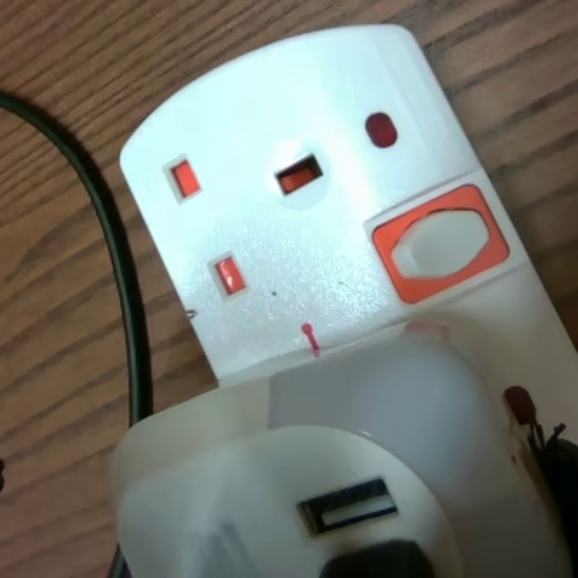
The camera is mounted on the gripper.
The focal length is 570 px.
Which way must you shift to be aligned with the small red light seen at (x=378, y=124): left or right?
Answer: Right, as far as I can tell.
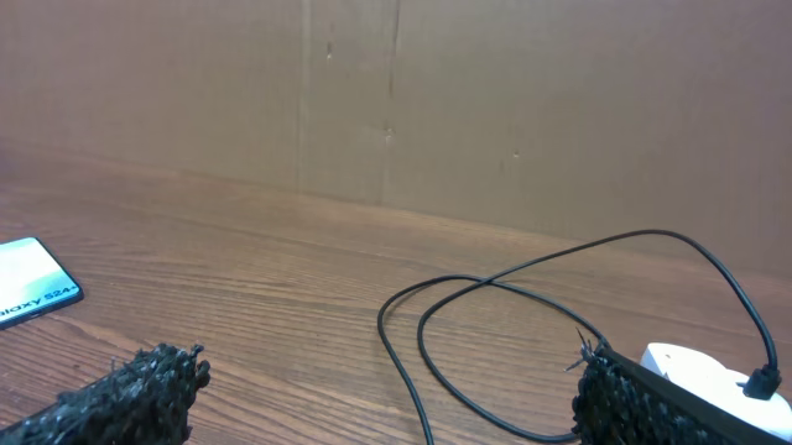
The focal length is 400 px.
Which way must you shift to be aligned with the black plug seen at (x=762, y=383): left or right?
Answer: Right, as far as I can tell.
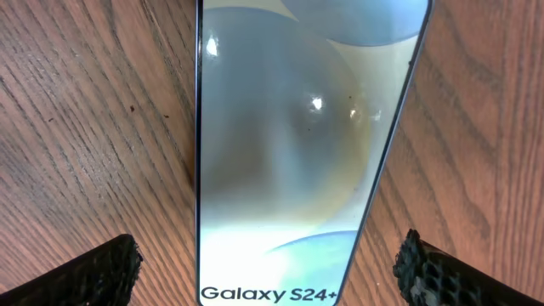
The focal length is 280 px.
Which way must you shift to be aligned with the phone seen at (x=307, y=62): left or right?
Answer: Right, as far as I can tell.
